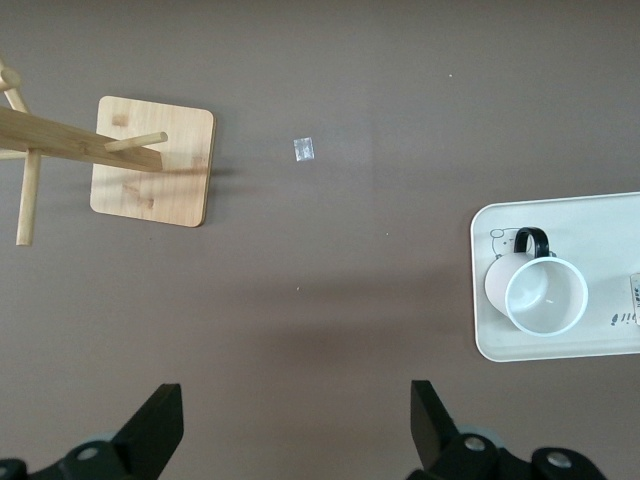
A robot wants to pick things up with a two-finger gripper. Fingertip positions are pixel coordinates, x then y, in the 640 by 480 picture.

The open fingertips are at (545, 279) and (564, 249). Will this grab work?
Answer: Yes

